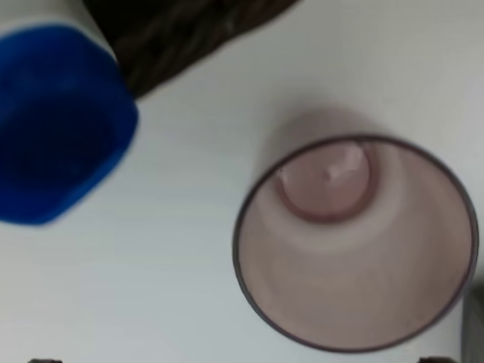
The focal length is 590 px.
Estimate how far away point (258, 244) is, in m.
0.273
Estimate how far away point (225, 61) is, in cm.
24.8
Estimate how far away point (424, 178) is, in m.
0.257
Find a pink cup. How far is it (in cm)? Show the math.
Location: (354, 241)
Edge pixels: (233, 243), (477, 243)
Size in pixels = 477 - 233 = 244 px
True size ~ 10.9 cm
Distance = focal length * true size / size in pixels = 590 * 10.9 / 244 = 26.4 cm
